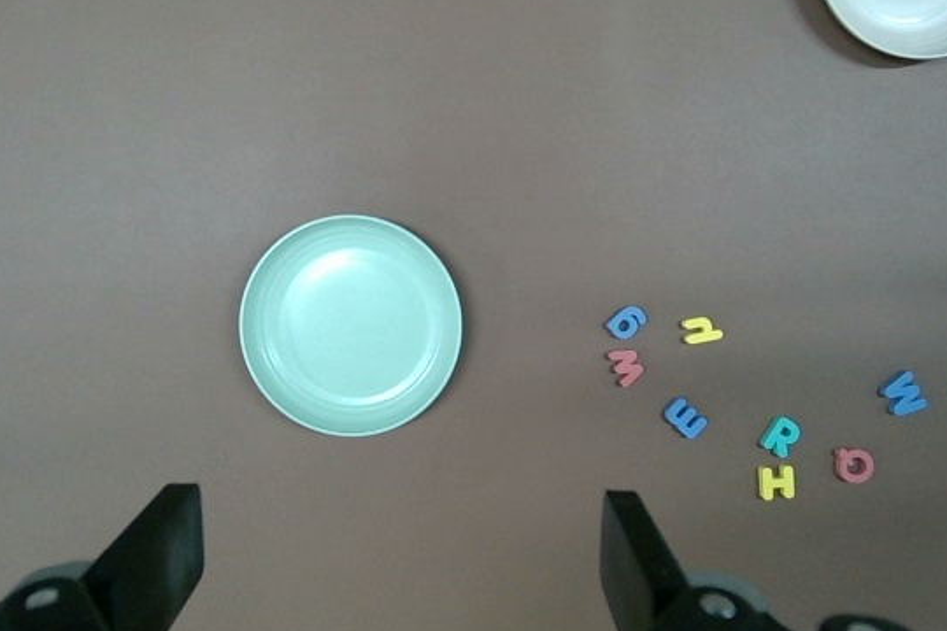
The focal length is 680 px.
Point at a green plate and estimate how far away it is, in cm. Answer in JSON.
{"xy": [348, 321], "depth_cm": 62.9}
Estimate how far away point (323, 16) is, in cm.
62.0
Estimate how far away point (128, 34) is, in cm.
61.8
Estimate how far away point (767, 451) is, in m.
0.645
